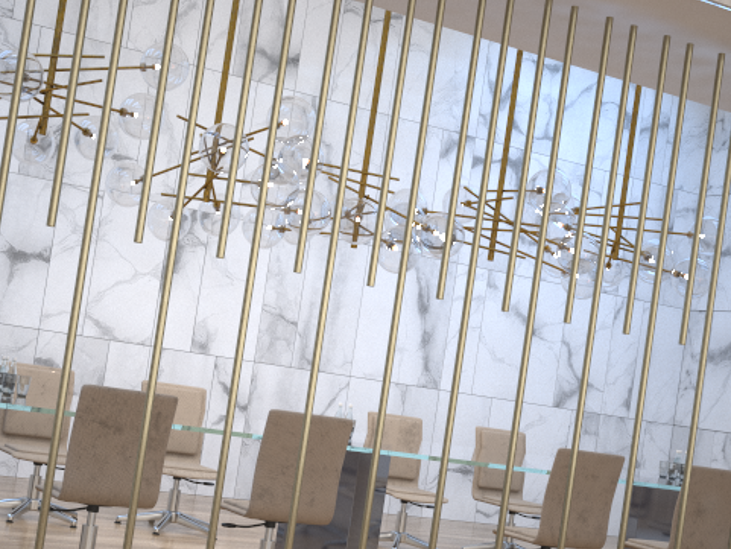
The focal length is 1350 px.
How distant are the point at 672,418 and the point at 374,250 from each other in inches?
442

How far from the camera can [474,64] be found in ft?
13.4

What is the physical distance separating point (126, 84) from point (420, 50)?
2.98m

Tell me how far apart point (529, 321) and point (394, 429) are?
629 cm

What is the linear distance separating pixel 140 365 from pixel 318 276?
1899 mm

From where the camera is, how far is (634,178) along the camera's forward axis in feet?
46.9

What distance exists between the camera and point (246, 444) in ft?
39.8

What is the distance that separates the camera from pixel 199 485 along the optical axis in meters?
11.9

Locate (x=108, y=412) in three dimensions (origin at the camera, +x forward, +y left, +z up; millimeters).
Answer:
(6465, 1243, -669)

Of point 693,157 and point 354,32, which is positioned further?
point 693,157

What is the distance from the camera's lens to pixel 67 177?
447 inches

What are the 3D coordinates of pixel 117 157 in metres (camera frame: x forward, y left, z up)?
(11.57, 2.13, 1.00)

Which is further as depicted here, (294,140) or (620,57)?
(294,140)

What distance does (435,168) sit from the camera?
13107 mm

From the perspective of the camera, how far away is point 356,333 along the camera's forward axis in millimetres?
12690

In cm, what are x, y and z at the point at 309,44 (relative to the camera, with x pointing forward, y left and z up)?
(1246, 52, 210)

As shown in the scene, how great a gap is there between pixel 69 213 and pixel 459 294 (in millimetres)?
3972

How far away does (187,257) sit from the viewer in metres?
11.9

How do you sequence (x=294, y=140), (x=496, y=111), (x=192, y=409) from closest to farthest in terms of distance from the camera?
(x=496, y=111) < (x=294, y=140) < (x=192, y=409)

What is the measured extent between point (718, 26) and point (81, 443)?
3596mm

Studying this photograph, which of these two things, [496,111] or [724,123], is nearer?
[496,111]

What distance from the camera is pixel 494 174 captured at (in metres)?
13.4

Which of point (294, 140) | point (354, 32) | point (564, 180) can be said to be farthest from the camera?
point (354, 32)
